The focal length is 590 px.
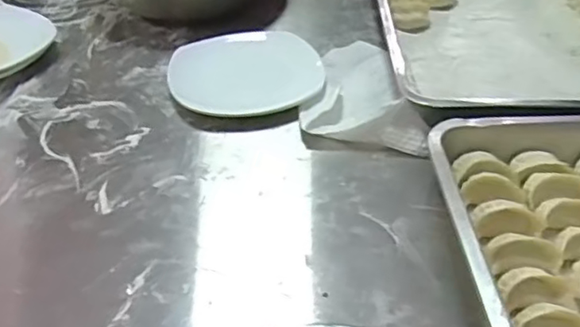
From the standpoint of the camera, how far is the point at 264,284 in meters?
0.479

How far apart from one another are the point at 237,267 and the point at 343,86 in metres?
0.295

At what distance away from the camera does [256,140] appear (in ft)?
2.086

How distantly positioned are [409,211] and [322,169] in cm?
9.8

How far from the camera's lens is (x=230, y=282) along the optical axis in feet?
1.569

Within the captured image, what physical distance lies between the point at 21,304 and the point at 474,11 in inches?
27.95

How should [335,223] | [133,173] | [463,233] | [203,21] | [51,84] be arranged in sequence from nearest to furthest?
[463,233], [335,223], [133,173], [51,84], [203,21]

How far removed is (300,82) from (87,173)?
26.1 centimetres

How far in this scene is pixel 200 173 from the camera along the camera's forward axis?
58.9cm

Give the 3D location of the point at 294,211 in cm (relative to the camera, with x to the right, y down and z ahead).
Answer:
(0.3, 4.5, 55.1)

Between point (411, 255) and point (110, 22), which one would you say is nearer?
point (411, 255)

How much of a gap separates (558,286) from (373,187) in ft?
0.599

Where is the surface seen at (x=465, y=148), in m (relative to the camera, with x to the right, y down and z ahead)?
(0.164, -0.013, 0.577)

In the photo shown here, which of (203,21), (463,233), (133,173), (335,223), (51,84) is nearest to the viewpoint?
(463,233)

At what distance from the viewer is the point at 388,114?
612mm

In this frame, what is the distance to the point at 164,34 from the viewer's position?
2.750 ft

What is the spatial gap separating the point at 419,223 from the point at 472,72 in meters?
0.262

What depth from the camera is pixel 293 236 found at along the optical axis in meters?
0.526

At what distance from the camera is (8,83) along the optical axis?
0.732m

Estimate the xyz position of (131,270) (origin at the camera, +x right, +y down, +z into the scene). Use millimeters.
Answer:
(-137, 92, 491)

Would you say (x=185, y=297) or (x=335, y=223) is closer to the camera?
(x=185, y=297)

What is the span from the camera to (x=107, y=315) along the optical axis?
455 millimetres

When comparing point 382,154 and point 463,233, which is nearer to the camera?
point 463,233
